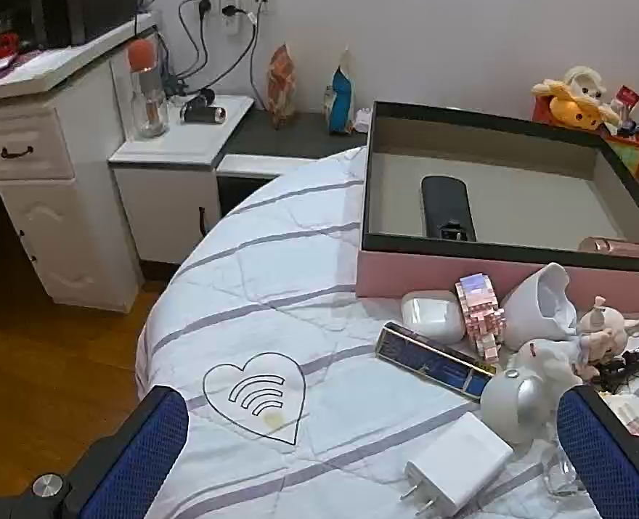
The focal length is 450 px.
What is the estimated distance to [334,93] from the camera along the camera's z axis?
1.111m

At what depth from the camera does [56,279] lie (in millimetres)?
1175

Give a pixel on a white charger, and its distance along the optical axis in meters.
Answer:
(458, 463), 0.217 meters

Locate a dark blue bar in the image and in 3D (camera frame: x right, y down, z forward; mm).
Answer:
(435,361), at (73, 65, 275)

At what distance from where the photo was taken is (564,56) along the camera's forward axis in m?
1.051

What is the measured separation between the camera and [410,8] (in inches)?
41.70

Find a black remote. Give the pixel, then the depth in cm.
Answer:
[448,209], 39.1 cm

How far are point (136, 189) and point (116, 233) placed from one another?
0.143 m

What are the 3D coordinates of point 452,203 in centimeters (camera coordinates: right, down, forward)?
(12.1, -5.2, 39.8)

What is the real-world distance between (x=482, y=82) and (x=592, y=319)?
3.575 ft

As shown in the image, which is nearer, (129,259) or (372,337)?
(372,337)

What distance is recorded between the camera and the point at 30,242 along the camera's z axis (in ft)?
3.527

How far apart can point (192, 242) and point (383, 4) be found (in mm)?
836

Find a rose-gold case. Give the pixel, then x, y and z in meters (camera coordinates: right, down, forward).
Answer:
(611,245), at (0.234, -0.011, 0.307)

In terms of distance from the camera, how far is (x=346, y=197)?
16.99 inches

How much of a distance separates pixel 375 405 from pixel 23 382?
4.015 feet

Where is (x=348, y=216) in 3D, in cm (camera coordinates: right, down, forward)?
(2.7, -3.9, 40.9)

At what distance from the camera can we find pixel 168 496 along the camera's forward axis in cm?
22.7

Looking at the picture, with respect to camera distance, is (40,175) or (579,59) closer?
(40,175)

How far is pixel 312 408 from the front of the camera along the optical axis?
264 mm

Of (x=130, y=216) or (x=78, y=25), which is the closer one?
(x=78, y=25)
